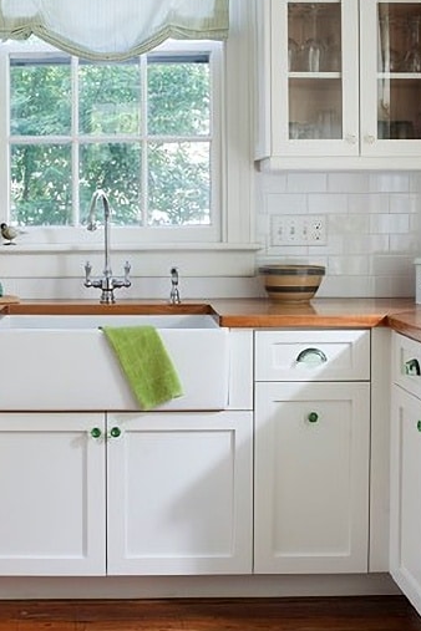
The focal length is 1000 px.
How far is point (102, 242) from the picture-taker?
354 cm

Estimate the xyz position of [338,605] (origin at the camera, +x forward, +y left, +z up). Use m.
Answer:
(3.13, -0.38, -0.87)

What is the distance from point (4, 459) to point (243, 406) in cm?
72

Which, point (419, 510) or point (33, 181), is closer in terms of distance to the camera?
point (419, 510)

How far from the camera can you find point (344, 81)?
3220mm

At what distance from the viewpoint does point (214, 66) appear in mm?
3545

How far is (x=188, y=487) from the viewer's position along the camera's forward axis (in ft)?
9.83

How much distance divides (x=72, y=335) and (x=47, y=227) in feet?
2.59

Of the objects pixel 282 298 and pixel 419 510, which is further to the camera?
pixel 282 298

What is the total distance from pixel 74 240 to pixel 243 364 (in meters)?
0.91

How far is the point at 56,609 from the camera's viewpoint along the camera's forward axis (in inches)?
121

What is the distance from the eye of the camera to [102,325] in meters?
3.22

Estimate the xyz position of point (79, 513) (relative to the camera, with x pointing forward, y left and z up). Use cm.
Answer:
(299, 39, -58)

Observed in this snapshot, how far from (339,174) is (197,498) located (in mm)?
1275

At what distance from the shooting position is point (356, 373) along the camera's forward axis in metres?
2.99

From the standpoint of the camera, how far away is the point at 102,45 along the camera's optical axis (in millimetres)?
3405

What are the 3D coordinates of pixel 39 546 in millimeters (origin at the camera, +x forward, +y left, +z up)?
(2994, 510, -686)

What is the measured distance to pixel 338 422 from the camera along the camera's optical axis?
300 centimetres

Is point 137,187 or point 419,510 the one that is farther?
point 137,187

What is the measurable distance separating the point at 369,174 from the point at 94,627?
177cm

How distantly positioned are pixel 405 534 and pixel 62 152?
174 centimetres
